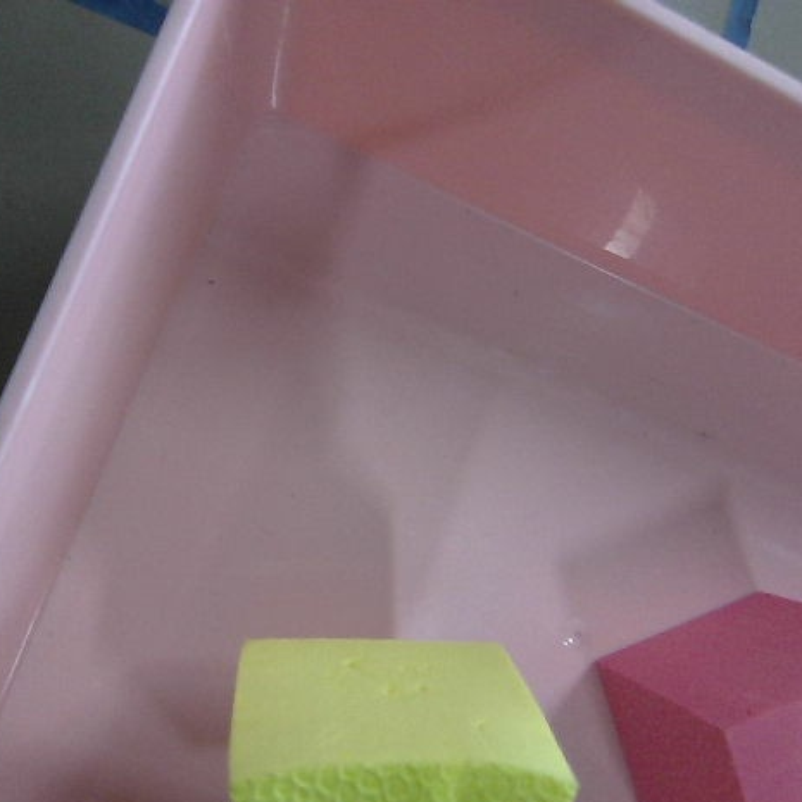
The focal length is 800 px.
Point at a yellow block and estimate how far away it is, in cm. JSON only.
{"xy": [394, 733], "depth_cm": 15.0}
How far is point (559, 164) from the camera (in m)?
0.209
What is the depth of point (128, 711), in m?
0.226
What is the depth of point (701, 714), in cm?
19.9
